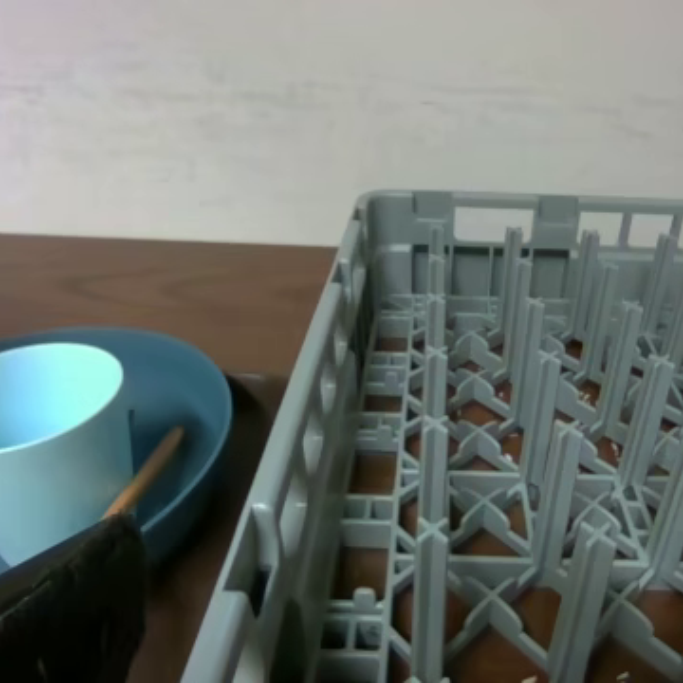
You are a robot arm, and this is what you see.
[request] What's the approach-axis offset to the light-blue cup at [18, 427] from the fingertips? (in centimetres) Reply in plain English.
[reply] The along-axis distance from the fingertips to the light-blue cup at [18, 427] works out to 16.6 cm.
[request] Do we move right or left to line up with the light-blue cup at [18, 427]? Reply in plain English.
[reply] Compared with the jaws, the light-blue cup at [18, 427] is off to the left.
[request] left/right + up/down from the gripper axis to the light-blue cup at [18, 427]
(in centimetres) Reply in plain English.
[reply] To line the gripper up with the light-blue cup at [18, 427] in its own frame, it should move 19.4 cm to the left and 8.3 cm down.
